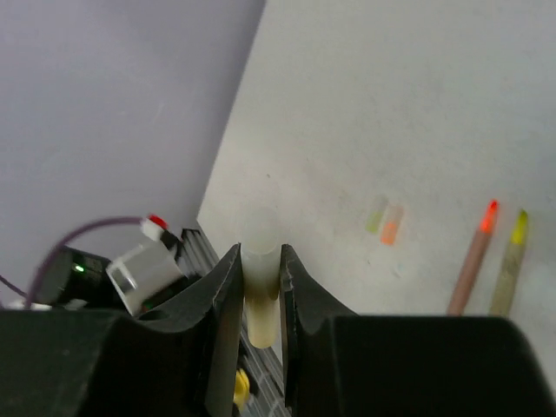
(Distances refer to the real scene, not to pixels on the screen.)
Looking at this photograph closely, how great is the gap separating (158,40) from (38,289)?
1.805 ft

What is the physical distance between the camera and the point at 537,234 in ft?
0.813

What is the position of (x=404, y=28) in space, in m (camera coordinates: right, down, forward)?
(0.144, -0.211, 0.384)

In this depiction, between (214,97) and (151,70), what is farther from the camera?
(214,97)

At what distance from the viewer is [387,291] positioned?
349 millimetres

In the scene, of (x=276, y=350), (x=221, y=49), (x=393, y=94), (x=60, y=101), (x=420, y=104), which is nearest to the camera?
(x=420, y=104)

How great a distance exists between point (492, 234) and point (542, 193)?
0.151ft

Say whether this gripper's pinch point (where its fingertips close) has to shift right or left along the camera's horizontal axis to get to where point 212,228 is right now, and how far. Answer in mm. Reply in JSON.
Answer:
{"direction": "left", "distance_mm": 140}

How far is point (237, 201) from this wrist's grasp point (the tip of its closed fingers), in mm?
529

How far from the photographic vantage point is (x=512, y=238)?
10.08 inches

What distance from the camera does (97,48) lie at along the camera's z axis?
2.091 feet

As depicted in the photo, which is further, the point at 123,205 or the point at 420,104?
the point at 123,205

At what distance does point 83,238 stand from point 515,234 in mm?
810

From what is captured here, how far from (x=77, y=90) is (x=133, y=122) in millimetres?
114

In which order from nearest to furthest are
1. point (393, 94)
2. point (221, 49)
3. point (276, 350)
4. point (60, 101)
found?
point (393, 94) → point (276, 350) → point (60, 101) → point (221, 49)

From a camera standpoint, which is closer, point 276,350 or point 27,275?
point 276,350

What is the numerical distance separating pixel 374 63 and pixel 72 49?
0.552 m

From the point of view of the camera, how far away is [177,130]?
76.8cm

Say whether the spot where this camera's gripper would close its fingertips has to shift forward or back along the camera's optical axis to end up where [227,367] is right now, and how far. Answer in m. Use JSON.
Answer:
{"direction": "back", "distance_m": 0.065}

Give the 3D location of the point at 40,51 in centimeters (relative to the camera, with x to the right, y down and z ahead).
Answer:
(-42.6, -29.0, 60.2)

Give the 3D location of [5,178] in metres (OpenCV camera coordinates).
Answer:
(-0.530, -0.068, 0.654)

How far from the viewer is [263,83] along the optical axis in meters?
0.656

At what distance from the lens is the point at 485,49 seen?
11.88 inches

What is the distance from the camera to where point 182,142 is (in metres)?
0.782

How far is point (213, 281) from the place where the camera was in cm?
9.9

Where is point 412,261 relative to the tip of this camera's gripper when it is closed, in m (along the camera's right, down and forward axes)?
(0.137, 0.030, 0.181)

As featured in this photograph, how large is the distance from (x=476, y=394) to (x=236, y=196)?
25.89 inches
